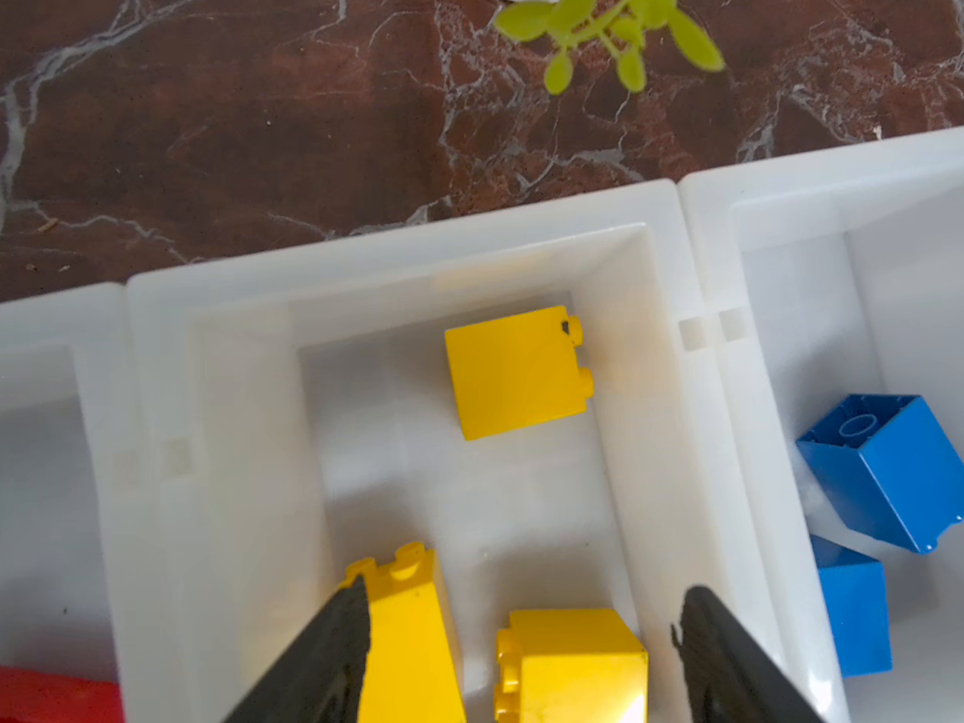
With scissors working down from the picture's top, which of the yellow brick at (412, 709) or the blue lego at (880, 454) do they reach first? the blue lego
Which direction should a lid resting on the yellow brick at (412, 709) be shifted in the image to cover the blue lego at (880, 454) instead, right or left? right
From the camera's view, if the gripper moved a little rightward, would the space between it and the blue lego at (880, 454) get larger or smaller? smaller
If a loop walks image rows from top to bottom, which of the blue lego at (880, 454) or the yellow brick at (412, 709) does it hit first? the blue lego
